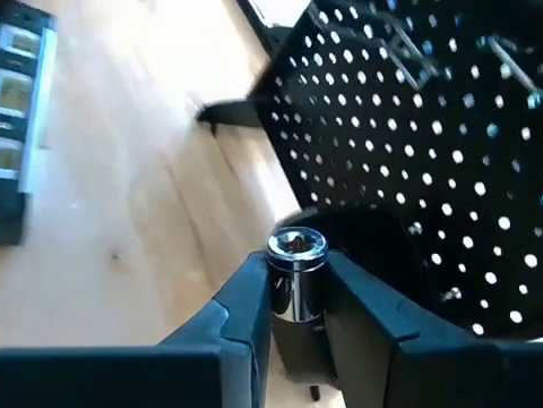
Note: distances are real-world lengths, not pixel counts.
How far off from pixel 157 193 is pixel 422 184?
0.663 ft

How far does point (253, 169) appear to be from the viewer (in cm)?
37.8

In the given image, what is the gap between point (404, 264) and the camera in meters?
0.262

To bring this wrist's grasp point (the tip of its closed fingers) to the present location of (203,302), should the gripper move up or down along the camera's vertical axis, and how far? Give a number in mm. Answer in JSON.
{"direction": "down", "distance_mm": 52}

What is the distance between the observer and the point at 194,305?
0.848 feet

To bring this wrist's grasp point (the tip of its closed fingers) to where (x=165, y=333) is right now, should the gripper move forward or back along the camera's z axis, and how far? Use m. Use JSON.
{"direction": "forward", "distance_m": 0.127}

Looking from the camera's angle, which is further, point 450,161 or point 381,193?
point 381,193

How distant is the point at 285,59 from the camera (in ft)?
1.196

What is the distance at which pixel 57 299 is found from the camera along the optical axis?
0.691 feet

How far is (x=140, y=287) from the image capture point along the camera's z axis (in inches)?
9.59

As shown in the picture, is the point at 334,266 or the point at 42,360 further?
the point at 334,266

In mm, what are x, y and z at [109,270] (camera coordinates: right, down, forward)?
(-107, 43, 237)

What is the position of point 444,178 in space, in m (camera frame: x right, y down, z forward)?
(0.119, -0.018, 0.253)

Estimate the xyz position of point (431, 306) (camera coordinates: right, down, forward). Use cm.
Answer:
(10.9, 7.0, 25.1)

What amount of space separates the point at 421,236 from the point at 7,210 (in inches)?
10.62

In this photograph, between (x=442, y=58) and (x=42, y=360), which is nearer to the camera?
(x=42, y=360)

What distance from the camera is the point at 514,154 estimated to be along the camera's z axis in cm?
21.9

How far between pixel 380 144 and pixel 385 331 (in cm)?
24.8

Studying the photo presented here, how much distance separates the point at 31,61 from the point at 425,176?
308 mm

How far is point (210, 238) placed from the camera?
0.299 m

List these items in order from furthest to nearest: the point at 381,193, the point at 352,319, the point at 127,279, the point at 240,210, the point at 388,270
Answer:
the point at 240,210
the point at 381,193
the point at 388,270
the point at 127,279
the point at 352,319

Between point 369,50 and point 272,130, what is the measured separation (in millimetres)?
131

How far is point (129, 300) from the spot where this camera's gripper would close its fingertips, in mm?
167

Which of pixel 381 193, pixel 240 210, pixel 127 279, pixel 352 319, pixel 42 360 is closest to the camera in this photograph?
pixel 42 360

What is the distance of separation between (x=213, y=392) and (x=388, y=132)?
0.277 m

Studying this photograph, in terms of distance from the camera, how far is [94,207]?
0.255 metres

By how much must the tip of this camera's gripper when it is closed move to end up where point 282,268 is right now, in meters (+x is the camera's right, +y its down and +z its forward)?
(-0.006, -0.003, -0.017)
